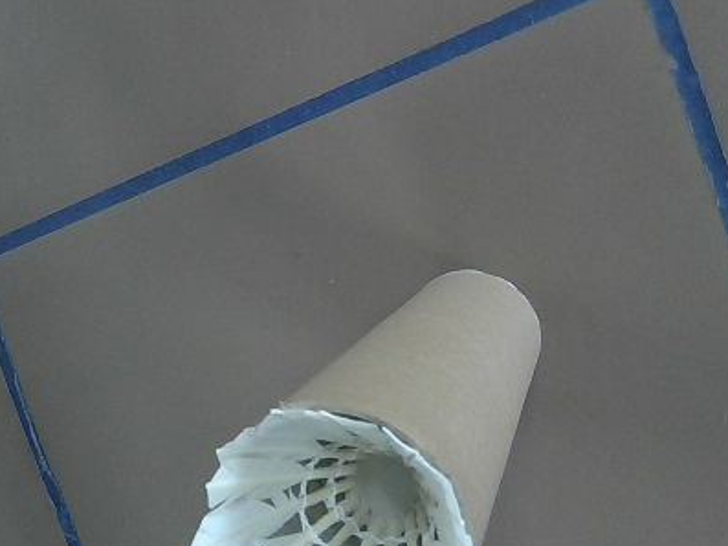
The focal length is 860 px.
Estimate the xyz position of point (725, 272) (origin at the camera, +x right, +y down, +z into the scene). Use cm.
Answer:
(15.9, 0.0, 39.9)

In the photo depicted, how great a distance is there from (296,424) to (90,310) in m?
0.31

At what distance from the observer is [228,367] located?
46.8cm

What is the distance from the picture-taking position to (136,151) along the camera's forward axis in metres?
0.47

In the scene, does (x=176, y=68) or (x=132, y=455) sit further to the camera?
(x=132, y=455)

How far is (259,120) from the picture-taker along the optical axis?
445mm

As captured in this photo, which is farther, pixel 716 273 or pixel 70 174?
pixel 70 174

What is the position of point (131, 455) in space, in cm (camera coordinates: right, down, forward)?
(-13.6, 10.7, 49.2)

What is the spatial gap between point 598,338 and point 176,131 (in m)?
0.24

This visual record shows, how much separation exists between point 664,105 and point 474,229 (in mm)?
99

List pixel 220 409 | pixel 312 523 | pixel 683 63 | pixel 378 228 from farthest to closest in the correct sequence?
pixel 220 409 > pixel 378 228 > pixel 683 63 > pixel 312 523

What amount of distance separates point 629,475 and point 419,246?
5.83 inches

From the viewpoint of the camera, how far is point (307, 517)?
0.831 ft

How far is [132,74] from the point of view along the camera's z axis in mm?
459

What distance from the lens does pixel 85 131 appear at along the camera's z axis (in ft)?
1.55

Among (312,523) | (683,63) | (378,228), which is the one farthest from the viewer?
(378,228)

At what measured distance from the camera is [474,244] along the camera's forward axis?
425mm

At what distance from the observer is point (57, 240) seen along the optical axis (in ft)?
1.59

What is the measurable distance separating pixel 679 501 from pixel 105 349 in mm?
311

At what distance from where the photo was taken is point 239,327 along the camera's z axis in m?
0.46

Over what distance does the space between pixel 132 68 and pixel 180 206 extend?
0.08m

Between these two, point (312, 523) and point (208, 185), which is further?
point (208, 185)

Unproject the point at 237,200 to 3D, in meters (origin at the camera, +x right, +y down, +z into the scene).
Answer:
(-0.067, -0.038, 0.454)
